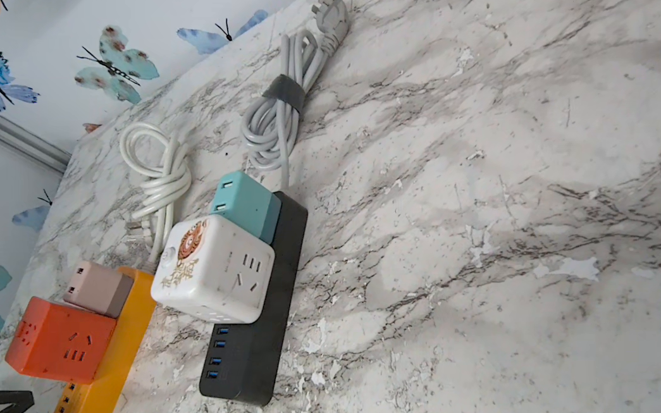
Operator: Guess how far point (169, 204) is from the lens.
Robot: 49.3 centimetres.
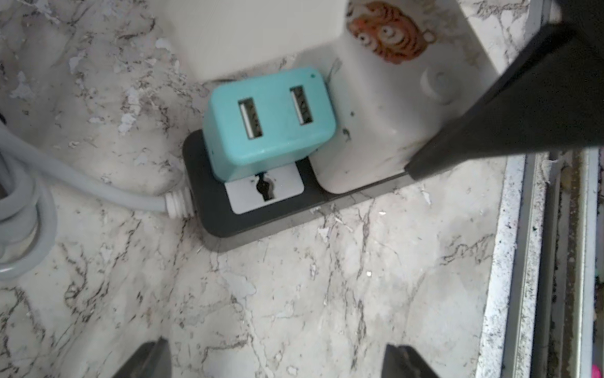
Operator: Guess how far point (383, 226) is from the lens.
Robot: 20.3 centimetres.
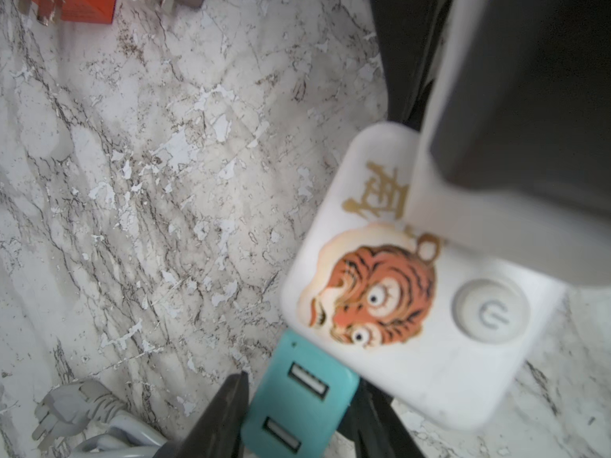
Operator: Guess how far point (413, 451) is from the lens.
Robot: 6.0 centimetres.
